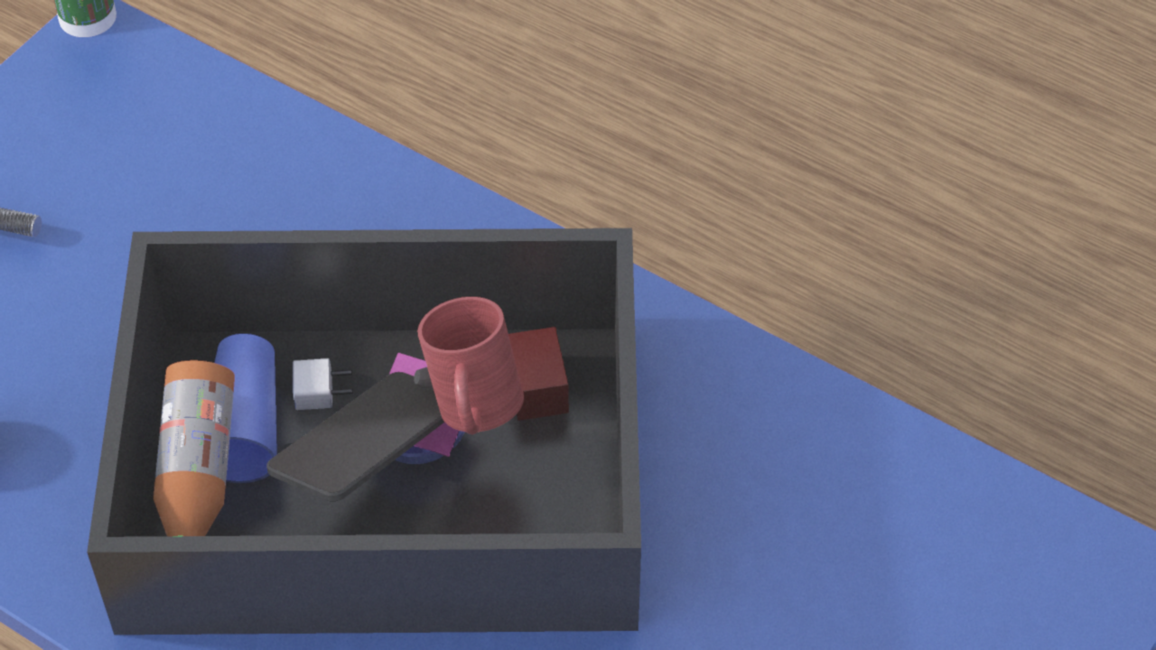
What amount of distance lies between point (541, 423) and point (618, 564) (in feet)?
0.724

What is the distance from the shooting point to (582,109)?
118.01 inches

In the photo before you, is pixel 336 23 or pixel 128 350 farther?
pixel 336 23

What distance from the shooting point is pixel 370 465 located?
1.721m

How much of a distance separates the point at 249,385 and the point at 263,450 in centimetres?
5.7

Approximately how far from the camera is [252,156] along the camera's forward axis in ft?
6.706

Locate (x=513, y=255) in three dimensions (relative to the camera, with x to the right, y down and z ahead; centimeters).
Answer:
(-5.2, -5.6, 184.4)

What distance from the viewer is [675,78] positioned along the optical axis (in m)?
3.030

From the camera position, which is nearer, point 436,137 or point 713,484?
point 713,484

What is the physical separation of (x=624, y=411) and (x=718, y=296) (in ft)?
3.589

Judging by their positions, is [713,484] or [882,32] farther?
[882,32]

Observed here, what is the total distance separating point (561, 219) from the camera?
288.4 cm

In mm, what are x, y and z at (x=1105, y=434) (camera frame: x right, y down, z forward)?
(617, 128, 2684)

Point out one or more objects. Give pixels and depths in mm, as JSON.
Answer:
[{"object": "charger", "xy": [315, 384], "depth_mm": 1858}, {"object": "cup", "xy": [250, 406], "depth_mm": 1801}]

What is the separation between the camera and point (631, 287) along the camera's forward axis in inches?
70.88

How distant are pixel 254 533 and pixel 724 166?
1273mm

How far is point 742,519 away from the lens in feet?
5.943

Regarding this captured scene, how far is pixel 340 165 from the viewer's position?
203.7 centimetres
